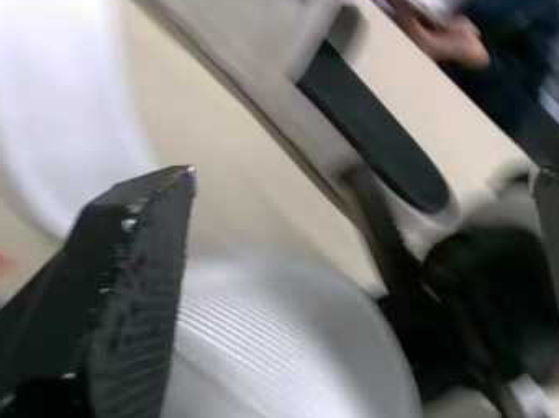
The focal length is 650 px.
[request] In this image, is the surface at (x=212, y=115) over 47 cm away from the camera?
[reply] no
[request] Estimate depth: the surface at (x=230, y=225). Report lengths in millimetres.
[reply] 268
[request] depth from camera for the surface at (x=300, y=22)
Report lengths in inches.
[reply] 12.7
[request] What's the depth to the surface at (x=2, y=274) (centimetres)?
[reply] 18.5
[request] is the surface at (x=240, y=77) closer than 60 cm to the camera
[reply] yes
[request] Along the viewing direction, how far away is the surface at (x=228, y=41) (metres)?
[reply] 0.334
